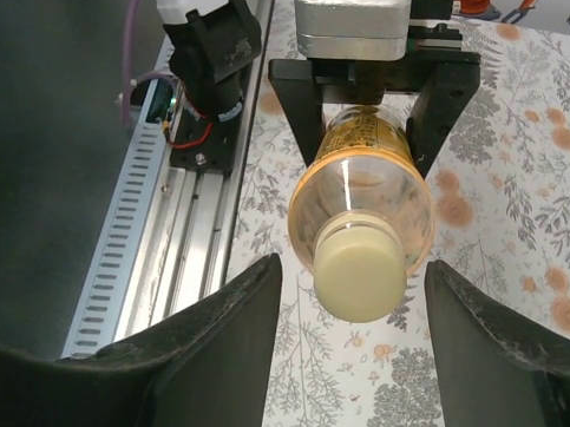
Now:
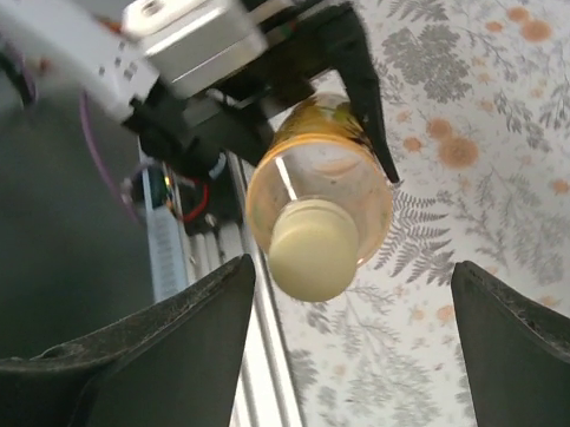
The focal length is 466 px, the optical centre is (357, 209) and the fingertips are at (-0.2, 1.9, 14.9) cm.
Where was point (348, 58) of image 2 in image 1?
[446, 102]
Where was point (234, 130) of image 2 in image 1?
[307, 102]
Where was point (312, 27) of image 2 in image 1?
[435, 57]
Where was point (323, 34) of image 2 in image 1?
[441, 70]
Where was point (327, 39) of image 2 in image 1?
[441, 76]
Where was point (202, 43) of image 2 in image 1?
[354, 19]
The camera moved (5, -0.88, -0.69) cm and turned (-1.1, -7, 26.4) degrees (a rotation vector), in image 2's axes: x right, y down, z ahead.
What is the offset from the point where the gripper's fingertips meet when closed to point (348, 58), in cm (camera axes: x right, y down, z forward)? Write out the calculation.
Same point in image 1: (446, 102)
Lens distortion: small
Corrected for the turn = (446, 102) rotated by (1.1, 7, -26.4) degrees = (444, 48)
Parallax in x = 444 - 348 = 96 px
Pixels from centre = 444 - 357 = 87 px
Depth = (focal length * move right - pixels from centre * move ahead) / parallax = (466 * 5 - 87 * (-0.69)) / 96 = (2330 - (-60.03)) / 96 = 2390.03 / 96 = 24.9 cm
Right of the camera = (x - centre x) * depth / focal length = (348 - 357) * 24.9 / 466 = -0.5 cm
Down from the camera = (y - centre y) * depth / focal length = (58 - 209) * 24.9 / 466 = -8.1 cm
From the fingertips = (right, down, depth) - fingertips = (-0.5, -8.1, 24.9) - (-0.2, 1.9, 14.9) = (-0.3, -10.0, 10.0) cm
Between the fingers? no
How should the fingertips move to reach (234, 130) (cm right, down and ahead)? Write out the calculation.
Same point in image 1: (307, 102)
Lens distortion: small
Corrected for the turn = (307, 102) rotated by (1.1, 7, -26.4) degrees = (318, 115)
Parallax in x = 318 - 234 = 84 px
Pixels from centre = 318 - 357 = -39 px
Depth = (focal length * move right - pixels from centre * move ahead) / parallax = (466 * 5 - (-39) * (-0.69)) / 84 = (2330 - 26.91) / 84 = 2303.09 / 84 = 27.4 cm
Right of the camera = (x - centre x) * depth / focal length = (234 - 357) * 27.4 / 466 = -7.2 cm
Down from the camera = (y - centre y) * depth / focal length = (130 - 209) * 27.4 / 466 = -4.6 cm
From the fingertips = (right, down, depth) - fingertips = (-7.2, -4.6, 27.4) - (-0.2, 1.9, 14.9) = (-7.0, -6.5, 12.5) cm
Between the fingers? no
